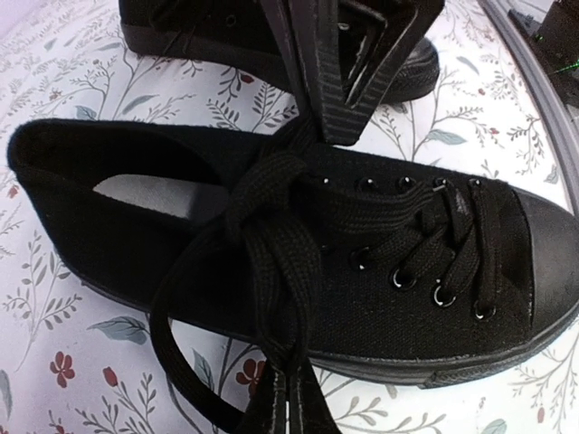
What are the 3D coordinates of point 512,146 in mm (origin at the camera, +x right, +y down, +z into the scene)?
(158, -46, 173)

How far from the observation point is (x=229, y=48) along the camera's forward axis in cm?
17.9

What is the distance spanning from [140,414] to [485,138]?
0.25m

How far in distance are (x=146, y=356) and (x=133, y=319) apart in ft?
0.06

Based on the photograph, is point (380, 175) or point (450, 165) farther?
point (450, 165)

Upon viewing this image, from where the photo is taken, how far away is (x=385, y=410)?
0.11 meters

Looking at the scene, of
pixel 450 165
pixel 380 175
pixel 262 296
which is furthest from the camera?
pixel 450 165

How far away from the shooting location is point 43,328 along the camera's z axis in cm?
11.6

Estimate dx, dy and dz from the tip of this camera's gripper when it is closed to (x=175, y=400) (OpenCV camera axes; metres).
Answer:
(-0.047, 0.027, 0.013)

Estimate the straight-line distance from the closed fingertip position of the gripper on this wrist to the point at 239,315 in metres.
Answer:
0.03

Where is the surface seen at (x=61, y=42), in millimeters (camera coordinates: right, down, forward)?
(-254, -193, 247)

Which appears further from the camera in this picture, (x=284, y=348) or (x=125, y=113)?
(x=125, y=113)

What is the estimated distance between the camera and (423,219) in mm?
95

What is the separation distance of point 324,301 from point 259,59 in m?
0.15

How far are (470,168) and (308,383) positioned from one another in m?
0.15

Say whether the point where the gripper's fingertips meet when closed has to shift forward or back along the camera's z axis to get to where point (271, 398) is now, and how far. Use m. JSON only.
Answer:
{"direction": "back", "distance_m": 0.026}

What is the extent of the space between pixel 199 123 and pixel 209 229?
11.0 cm

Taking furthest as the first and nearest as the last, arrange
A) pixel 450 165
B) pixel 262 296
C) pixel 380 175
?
1. pixel 450 165
2. pixel 380 175
3. pixel 262 296

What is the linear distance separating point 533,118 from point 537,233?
0.16 m

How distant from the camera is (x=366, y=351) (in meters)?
0.09

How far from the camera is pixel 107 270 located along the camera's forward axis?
0.09 metres

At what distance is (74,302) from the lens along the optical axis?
124 mm

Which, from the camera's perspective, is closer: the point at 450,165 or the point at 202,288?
the point at 202,288

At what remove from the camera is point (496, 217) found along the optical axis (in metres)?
0.10

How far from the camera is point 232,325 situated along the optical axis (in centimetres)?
9.6

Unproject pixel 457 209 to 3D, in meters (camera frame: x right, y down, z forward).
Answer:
(0.060, -0.001, 0.097)

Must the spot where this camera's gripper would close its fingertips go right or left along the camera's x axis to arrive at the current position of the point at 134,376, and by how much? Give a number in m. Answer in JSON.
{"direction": "left", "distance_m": 0.067}
